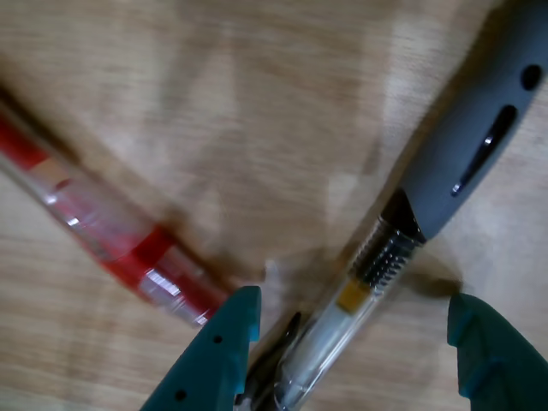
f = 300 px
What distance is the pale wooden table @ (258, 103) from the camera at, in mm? 109
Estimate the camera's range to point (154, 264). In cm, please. 12.6
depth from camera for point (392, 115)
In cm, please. 10.3
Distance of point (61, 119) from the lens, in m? 0.123
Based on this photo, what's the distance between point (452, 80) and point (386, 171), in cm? 3.5
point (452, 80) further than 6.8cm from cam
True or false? True
